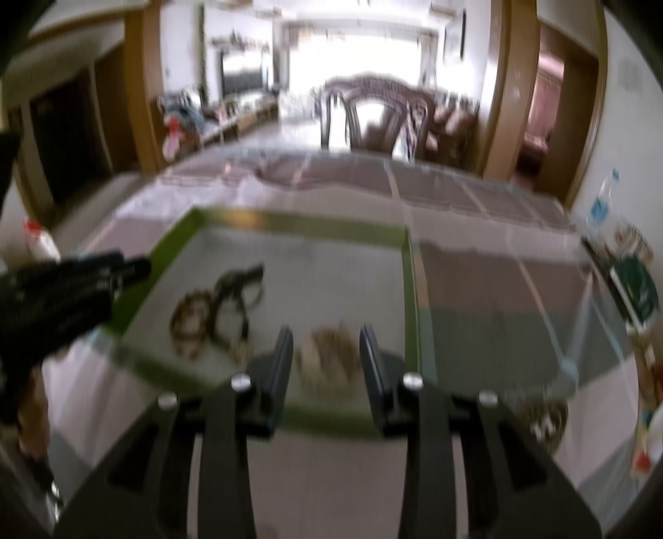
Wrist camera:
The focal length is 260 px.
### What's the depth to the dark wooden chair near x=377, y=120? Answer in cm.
Approximately 84.9 centimeters.

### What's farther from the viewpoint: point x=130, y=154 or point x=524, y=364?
Point x=130, y=154.

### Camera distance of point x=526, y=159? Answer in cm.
Approximately 284.8 centimeters.

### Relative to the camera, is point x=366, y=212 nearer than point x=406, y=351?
No.

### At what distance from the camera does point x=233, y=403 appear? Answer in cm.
Approximately 6.7 centimeters.

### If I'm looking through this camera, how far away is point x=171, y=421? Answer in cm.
Approximately 5.5 centimeters.

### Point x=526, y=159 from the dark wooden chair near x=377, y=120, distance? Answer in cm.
Approximately 375.6 centimeters.

